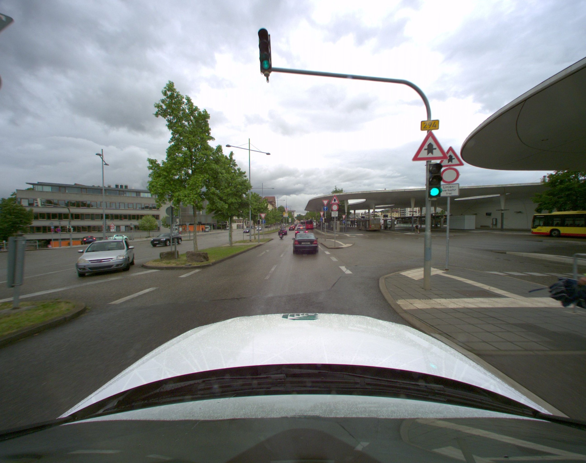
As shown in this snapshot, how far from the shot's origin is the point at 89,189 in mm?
59575

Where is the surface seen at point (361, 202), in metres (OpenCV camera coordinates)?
(18.30, -7.77, 62.59)

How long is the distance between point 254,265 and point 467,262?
976 cm

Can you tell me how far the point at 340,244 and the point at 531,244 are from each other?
50.9ft

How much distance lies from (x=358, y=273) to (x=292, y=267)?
9.28 feet

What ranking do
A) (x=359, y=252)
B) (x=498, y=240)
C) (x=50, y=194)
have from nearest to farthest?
(x=359, y=252) < (x=498, y=240) < (x=50, y=194)

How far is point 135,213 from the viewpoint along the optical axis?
6440cm

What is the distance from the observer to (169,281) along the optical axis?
710 cm

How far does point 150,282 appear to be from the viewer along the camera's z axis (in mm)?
7097

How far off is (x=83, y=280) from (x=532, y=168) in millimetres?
33041

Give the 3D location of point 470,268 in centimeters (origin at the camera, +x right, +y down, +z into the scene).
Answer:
(669, 144, 846)

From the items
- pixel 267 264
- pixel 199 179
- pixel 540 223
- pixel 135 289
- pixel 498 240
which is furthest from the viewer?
pixel 540 223

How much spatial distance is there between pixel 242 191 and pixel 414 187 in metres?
31.7

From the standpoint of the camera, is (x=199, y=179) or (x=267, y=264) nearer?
(x=267, y=264)

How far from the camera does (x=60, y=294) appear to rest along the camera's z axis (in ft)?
19.5

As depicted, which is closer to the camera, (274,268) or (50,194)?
(274,268)

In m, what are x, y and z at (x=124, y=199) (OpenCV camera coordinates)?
(-49.27, -8.64, 62.75)

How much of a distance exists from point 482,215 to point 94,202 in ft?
332

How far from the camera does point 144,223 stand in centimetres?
5267

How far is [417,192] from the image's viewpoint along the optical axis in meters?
39.0

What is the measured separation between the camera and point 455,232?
36.3m

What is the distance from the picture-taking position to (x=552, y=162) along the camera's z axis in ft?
59.3

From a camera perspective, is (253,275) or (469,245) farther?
(469,245)
